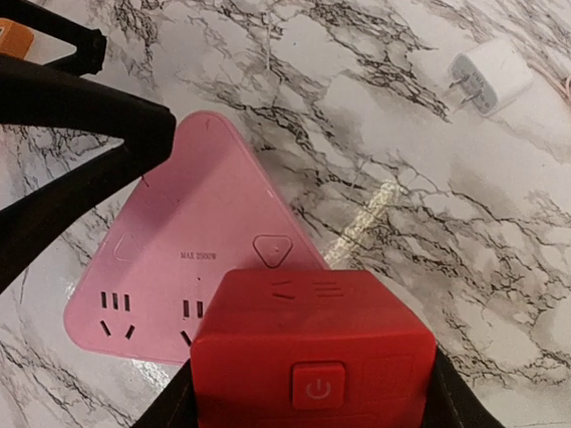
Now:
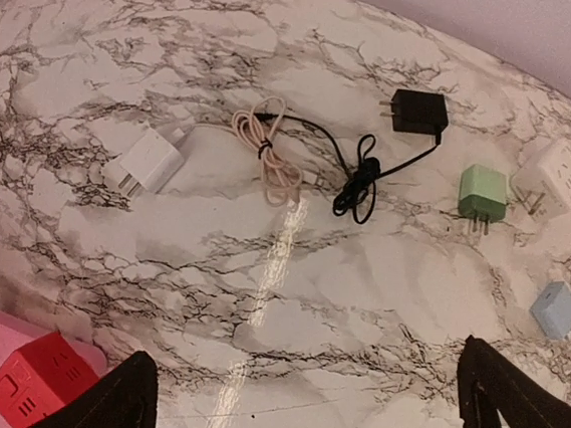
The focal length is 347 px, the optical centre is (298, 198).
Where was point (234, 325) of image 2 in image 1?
[538, 311]
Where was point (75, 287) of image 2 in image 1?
[335, 195]
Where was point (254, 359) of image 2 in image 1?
[543, 358]
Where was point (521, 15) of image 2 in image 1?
out of view
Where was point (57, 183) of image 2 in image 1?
[331, 42]
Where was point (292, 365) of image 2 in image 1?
[569, 372]
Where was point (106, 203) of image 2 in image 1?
[414, 97]
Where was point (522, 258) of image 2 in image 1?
out of view
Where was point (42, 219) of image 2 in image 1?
[293, 78]
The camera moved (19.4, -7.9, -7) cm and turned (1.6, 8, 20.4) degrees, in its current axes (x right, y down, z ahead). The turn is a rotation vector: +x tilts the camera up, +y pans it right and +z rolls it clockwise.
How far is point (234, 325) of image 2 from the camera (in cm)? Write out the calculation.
Match in image 1: (538, 311)
Lens distortion: too large to triangulate
Depth ≈ 26.4 cm
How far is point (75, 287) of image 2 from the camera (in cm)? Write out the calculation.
Match in image 1: (335, 195)
Lens distortion: too large to triangulate
Depth ≈ 26.1 cm
